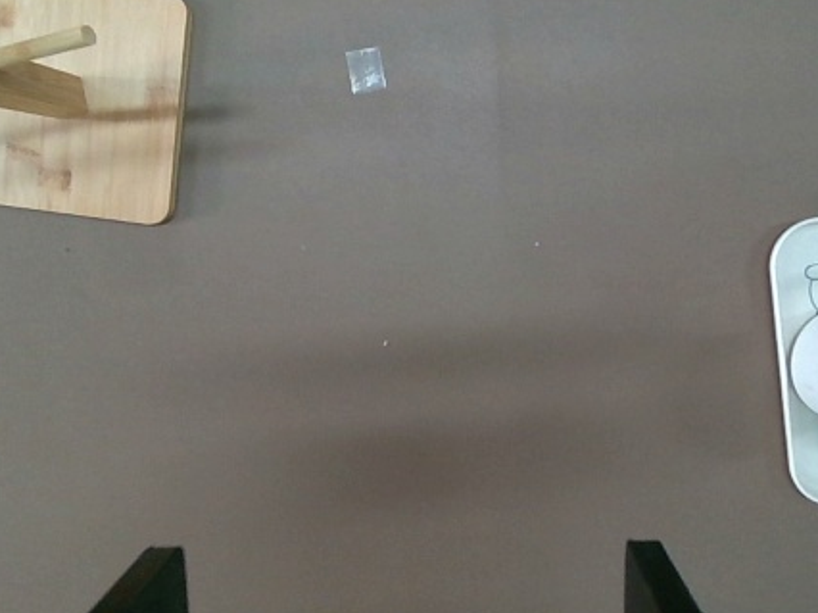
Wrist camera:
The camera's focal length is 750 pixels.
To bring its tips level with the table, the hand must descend 38cm.
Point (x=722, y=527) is 0cm above the table.
